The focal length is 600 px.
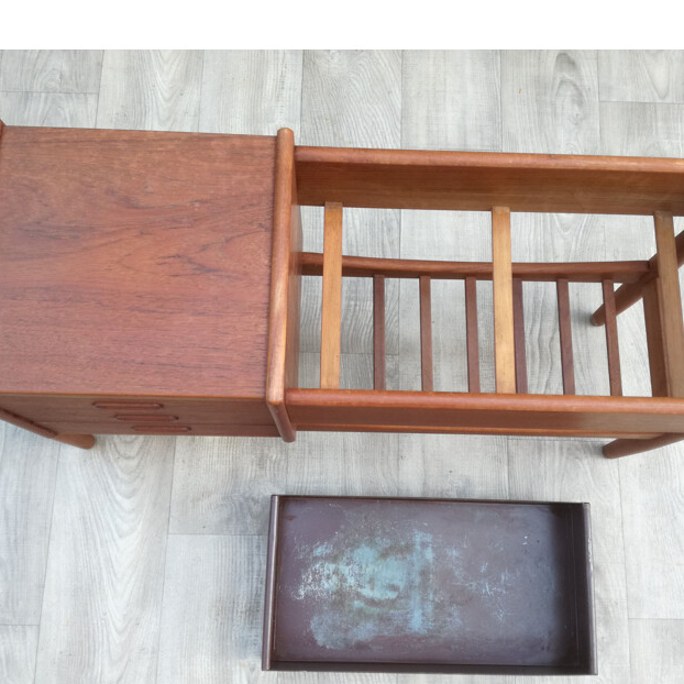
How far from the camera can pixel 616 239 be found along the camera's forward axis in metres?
1.54

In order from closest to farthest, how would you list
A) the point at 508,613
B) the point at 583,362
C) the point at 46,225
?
the point at 46,225
the point at 508,613
the point at 583,362

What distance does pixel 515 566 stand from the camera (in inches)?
48.6

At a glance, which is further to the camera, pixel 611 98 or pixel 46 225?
pixel 611 98

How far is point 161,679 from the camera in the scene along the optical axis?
4.17ft

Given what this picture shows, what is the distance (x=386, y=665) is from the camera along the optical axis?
1.16m

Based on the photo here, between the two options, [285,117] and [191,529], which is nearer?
[191,529]

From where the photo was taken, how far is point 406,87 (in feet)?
5.43

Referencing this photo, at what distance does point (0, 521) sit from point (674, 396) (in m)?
1.43

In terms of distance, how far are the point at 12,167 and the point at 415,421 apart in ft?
2.41

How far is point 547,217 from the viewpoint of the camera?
5.08ft

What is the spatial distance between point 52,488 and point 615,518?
4.30 feet

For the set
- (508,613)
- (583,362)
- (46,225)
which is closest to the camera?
(46,225)

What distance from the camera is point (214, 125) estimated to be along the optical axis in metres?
1.64

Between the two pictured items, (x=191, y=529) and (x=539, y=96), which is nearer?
(x=191, y=529)

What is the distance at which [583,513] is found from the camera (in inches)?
46.7

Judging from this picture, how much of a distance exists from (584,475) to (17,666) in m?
1.34

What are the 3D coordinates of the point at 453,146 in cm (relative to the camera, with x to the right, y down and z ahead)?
(30, -52, 162)

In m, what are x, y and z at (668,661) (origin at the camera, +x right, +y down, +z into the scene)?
(0.73, 0.71, 1.27)

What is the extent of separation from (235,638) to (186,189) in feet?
3.12

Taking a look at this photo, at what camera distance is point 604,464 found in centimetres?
138

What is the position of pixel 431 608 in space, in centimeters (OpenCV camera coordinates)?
(19, 56, 122)

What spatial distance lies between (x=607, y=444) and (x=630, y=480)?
4.3 inches
